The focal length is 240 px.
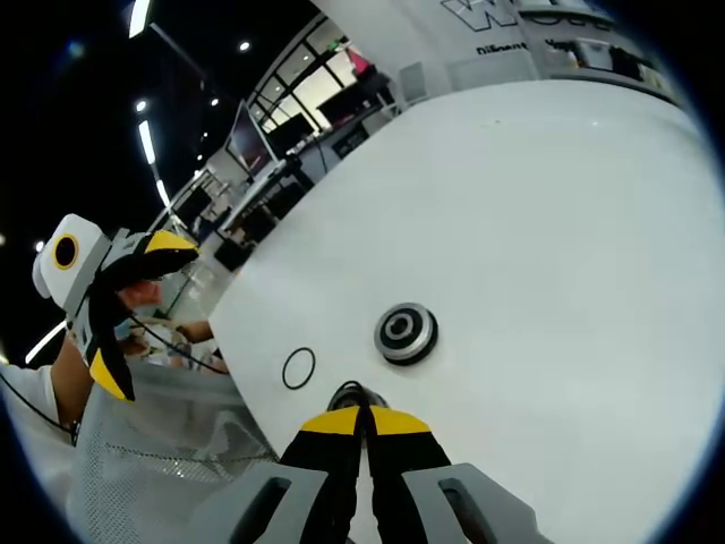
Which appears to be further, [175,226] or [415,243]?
[175,226]

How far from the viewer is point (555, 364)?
0.10m

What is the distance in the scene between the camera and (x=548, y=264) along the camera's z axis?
0.14 m

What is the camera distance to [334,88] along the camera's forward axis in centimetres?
223.4

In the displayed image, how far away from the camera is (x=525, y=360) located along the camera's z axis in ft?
0.38

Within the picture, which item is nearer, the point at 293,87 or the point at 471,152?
the point at 471,152

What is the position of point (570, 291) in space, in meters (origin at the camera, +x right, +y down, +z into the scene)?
(0.139, 0.003, 0.118)

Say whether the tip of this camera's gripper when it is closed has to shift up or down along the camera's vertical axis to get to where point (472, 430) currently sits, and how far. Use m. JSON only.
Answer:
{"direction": "down", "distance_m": 0.019}

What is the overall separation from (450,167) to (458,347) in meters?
0.27

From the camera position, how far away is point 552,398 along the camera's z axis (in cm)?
9.2

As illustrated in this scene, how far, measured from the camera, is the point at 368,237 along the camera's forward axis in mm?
289

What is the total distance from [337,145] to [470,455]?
2064 millimetres

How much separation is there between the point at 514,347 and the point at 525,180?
19.1cm

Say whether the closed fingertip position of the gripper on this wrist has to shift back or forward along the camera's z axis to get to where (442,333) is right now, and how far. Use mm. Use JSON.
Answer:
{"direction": "forward", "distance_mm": 34}

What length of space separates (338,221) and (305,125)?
2260 mm

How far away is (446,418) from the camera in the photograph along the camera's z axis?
0.12 m

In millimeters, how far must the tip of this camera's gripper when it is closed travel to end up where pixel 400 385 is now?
34

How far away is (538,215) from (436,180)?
0.522 ft

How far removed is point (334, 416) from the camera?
88 millimetres

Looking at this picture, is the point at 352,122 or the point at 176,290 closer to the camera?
the point at 352,122

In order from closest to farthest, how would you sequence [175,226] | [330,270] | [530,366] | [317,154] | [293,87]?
[530,366] < [330,270] < [317,154] < [293,87] < [175,226]

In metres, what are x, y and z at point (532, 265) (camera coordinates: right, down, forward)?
(0.125, -0.016, 0.147)

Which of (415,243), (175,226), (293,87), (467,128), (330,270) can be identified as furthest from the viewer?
(175,226)

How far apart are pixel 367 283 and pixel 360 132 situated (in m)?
2.04

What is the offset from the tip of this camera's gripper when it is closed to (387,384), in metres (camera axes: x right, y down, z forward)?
(0.012, 0.007, 0.032)

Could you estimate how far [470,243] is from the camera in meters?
0.20

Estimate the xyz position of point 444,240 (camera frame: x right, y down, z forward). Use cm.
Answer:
(7.5, -4.3, 21.5)
